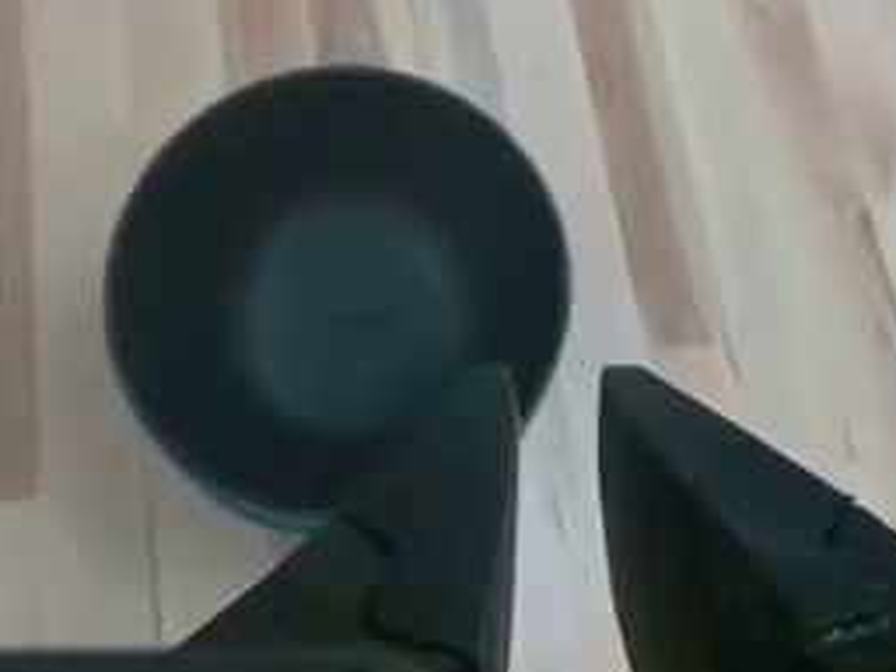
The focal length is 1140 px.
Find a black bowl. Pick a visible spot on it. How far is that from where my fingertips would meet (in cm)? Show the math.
Where the fingertips would meet: pixel (554, 405), depth ≈ 10.9 cm
Black bowl: pixel (337, 260), depth ≈ 42.5 cm
Forward = object depth − fingertip depth = 42.5 − 10.9 = 31.6 cm
Right of the fingertips ≈ -5.0 cm
Down from the fingertips ≈ 0.0 cm
Straight-line distance = √(forward² + right² + down²) = √(31.6² + (-5.0)² + 0.0²) = 32.0 cm
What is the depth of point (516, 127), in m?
0.55
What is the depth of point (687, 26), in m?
0.59
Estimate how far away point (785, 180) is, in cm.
56.1
